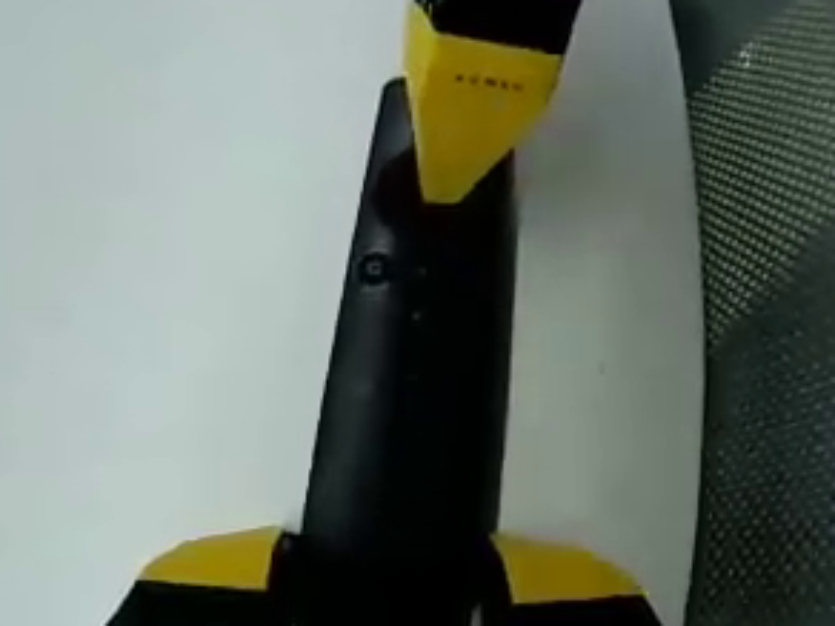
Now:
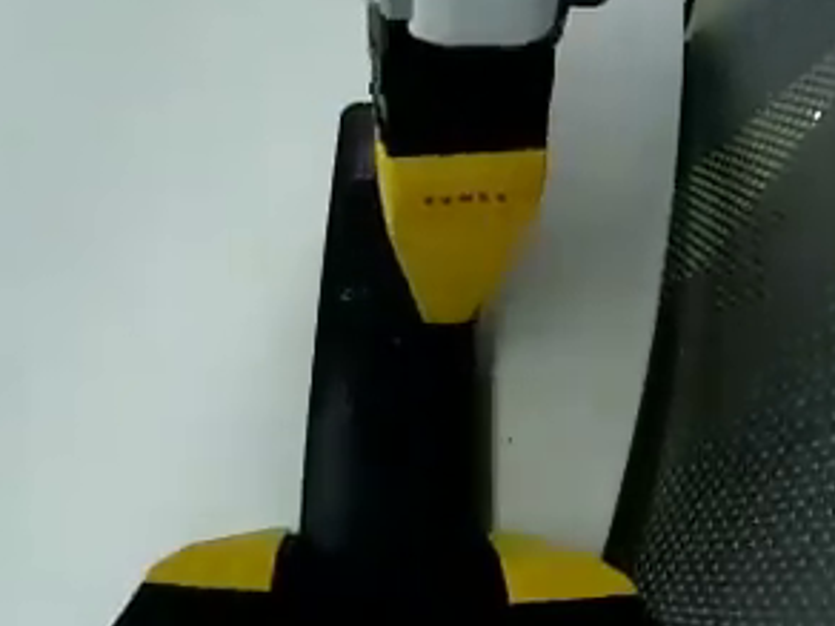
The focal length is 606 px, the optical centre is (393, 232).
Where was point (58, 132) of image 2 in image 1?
[61, 141]
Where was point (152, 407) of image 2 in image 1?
[230, 404]
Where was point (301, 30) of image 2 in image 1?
[296, 13]
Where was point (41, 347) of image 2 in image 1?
[92, 363]
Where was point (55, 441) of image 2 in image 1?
[129, 459]
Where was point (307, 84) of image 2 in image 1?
[315, 65]
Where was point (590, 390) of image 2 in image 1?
[643, 321]
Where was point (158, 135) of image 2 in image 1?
[172, 131]
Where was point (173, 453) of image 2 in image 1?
[262, 446]
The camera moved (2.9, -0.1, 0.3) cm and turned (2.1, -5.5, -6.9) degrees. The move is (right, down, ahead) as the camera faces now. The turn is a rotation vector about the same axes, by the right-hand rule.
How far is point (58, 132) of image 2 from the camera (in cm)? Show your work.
In image 1: (61, 141)
Lens distortion: too large to triangulate
Depth by eye ≈ 19.5 cm
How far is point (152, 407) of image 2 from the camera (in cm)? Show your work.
In image 1: (230, 404)
Lens distortion: too large to triangulate
Depth by eye ≈ 14.0 cm
